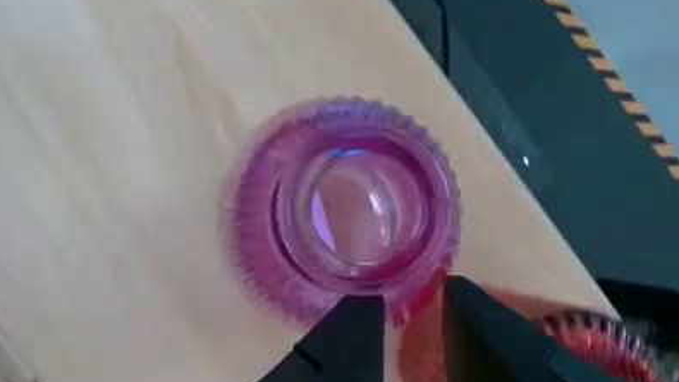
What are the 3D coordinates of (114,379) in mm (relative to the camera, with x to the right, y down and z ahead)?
(-84, 71, 209)

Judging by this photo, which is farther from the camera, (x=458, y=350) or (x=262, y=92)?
(x=262, y=92)

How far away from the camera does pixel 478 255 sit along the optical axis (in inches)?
8.84

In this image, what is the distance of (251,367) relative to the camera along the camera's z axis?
0.702 ft

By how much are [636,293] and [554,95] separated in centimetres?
95.9

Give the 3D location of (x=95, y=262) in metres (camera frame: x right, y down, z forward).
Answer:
(-0.092, 0.027, 0.212)

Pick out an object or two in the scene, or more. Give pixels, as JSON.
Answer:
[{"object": "pink vase", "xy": [349, 222]}]

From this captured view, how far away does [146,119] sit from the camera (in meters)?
0.22

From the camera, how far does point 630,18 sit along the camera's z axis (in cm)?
132.1

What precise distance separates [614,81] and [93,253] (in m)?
1.34

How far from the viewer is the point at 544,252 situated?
22.7 centimetres

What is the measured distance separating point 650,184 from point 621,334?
1.32 metres

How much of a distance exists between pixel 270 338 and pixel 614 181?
124.9 cm

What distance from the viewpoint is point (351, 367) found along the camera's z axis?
68 millimetres

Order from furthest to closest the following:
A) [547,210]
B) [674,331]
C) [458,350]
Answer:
[547,210] > [674,331] > [458,350]

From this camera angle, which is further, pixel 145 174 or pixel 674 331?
pixel 674 331

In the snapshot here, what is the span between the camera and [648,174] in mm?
1278

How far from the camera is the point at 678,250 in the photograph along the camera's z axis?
127.1 cm
